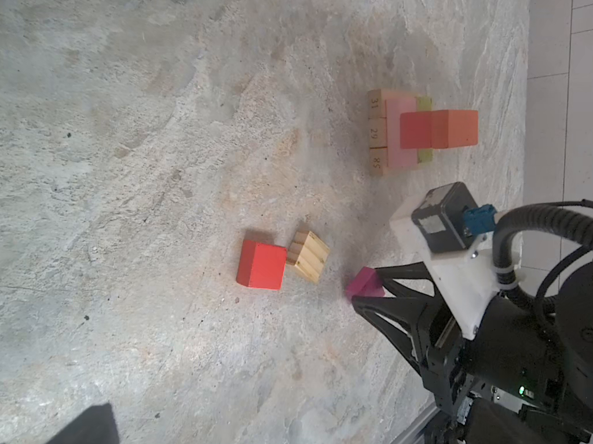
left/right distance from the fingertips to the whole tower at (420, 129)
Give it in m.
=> Right by 0.126 m.
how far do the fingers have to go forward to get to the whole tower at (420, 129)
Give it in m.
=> Approx. 0.302 m.
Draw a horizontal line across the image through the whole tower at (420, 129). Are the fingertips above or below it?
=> Below.
